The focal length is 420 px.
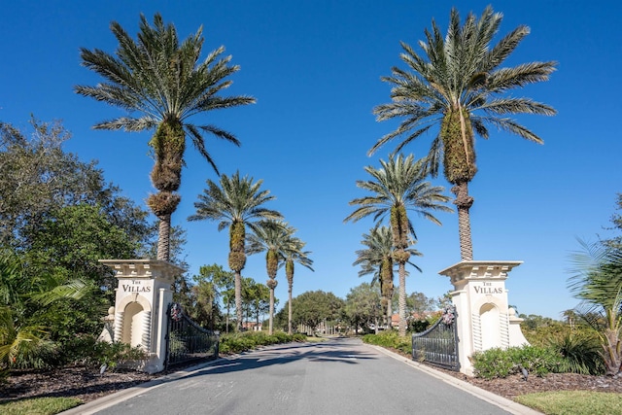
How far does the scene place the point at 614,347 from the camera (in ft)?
29.6

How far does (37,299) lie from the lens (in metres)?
8.01

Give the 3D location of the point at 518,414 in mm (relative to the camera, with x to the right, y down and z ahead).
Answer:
(3335, 3328, 6680)

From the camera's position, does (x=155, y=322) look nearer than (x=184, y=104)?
Yes

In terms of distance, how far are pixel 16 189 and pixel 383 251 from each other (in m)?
30.6

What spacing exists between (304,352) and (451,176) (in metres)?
12.9

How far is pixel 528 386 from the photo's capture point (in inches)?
355

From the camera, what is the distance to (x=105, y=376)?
32.7 ft

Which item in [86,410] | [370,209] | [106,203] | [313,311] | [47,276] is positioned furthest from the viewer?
[313,311]

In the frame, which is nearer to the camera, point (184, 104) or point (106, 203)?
point (184, 104)

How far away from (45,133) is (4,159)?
10.3 feet

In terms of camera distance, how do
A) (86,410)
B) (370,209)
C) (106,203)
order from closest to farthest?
1. (86,410)
2. (106,203)
3. (370,209)

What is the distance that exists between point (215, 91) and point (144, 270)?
27.6ft

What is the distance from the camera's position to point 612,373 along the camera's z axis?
29.2 feet

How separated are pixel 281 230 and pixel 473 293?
29.3 meters

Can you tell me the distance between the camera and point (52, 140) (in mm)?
20594

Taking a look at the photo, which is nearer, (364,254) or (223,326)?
(364,254)

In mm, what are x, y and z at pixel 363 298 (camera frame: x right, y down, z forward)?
(9114, 15719, 71500)

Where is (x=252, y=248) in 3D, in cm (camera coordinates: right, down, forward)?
(-573, 398, 4047)

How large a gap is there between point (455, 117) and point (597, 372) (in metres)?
10.1

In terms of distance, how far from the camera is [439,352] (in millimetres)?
13570

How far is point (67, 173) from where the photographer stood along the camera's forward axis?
846 inches

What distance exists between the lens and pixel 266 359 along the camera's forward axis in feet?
57.3
